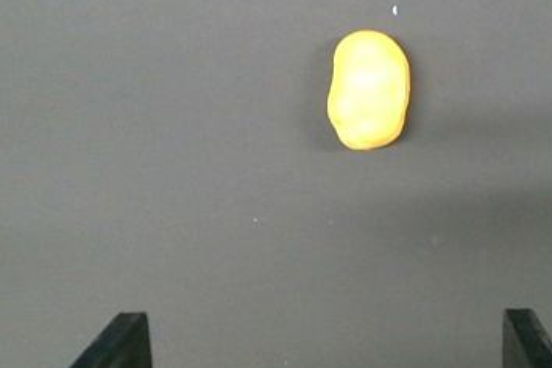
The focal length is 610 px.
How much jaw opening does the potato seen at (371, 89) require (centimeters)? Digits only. 6.1
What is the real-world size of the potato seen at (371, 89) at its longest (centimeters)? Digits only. 9.2
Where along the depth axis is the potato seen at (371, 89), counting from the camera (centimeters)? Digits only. 45.5
